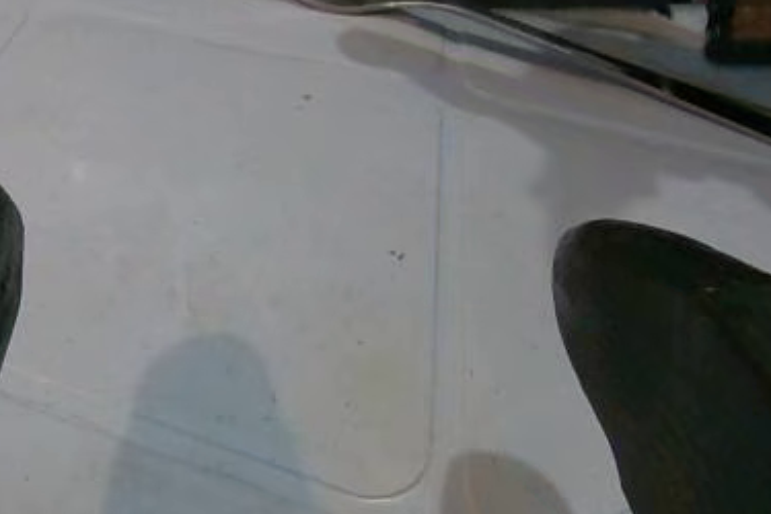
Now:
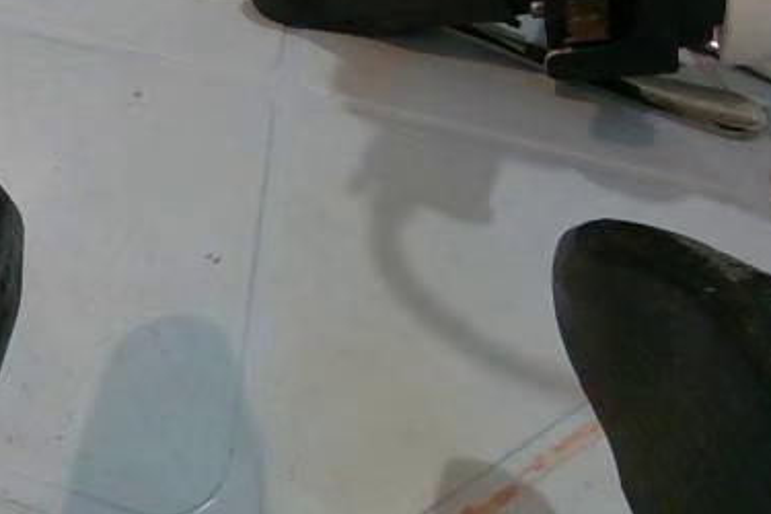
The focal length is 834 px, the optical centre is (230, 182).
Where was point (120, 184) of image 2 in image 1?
[299, 181]
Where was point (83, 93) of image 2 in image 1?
[255, 96]
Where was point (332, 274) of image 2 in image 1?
[515, 271]
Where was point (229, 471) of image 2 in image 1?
[433, 457]
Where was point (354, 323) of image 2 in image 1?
[543, 320]
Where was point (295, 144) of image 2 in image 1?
[467, 145]
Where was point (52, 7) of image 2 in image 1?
[217, 14]
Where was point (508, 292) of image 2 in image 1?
hidden
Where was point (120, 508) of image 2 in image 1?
[330, 487]
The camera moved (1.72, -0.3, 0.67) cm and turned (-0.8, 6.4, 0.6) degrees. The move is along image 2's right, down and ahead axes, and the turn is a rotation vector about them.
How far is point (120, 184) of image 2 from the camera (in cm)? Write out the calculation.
Same point in image 1: (299, 181)
Lens distortion: small
Corrected for the turn = (299, 181) rotated by (0.8, -6.4, -0.6) degrees = (206, 169)
Disparity in x = 206 - 120 = 86 px
Pixels from centre = 206 - 230 = -24 px
Depth = (focal length * move right - pixels from centre * move ahead) / disparity = (834 * 1.72 - (-24) * 0.67) / 86 = (1434.48 - (-16.08)) / 86 = 1450.56 / 86 = 16.9 cm
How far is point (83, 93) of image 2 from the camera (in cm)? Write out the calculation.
Same point in image 1: (255, 96)
Lens distortion: small
Corrected for the turn = (255, 96) rotated by (0.8, -6.4, -0.6) degrees = (161, 84)
Disparity in x = 161 - 83 = 78 px
Pixels from centre = 161 - 230 = -69 px
Depth = (focal length * move right - pixels from centre * move ahead) / disparity = (834 * 1.72 - (-69) * 0.67) / 78 = (1434.48 - (-46.23)) / 78 = 1480.71 / 78 = 19.0 cm
